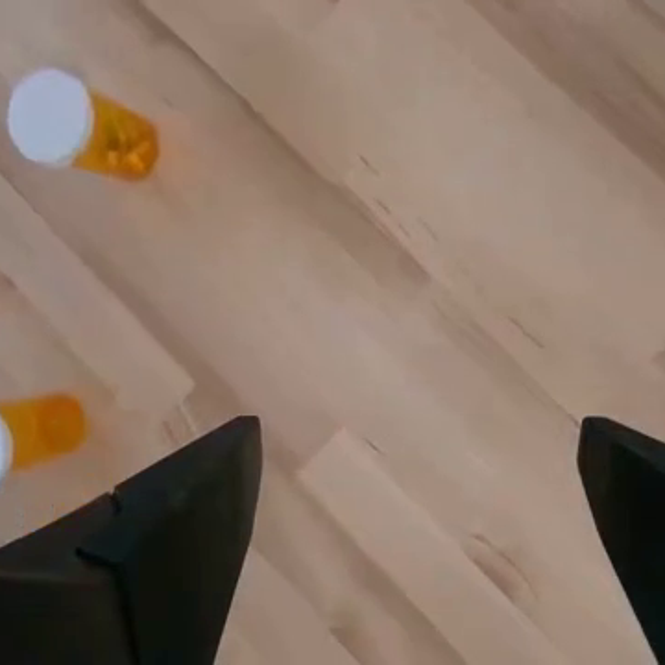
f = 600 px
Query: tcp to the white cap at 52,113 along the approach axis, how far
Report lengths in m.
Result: About 0.211m along the axis.
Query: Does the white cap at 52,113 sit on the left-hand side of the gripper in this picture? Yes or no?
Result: yes
